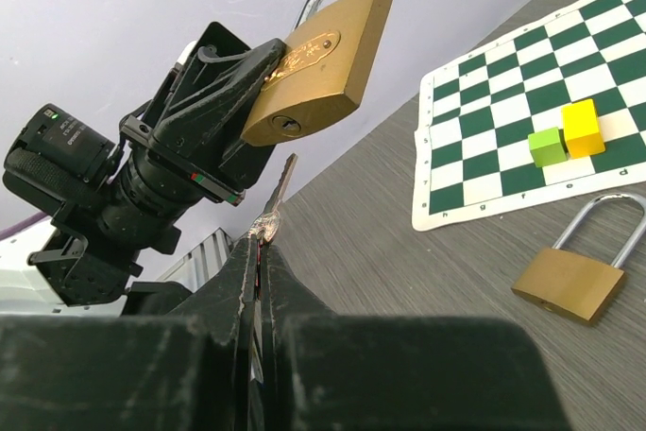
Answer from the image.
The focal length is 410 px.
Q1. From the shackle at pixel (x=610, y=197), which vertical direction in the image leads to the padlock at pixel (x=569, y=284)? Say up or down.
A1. Down

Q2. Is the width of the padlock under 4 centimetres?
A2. No

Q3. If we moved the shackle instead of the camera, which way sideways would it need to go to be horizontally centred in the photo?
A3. Left

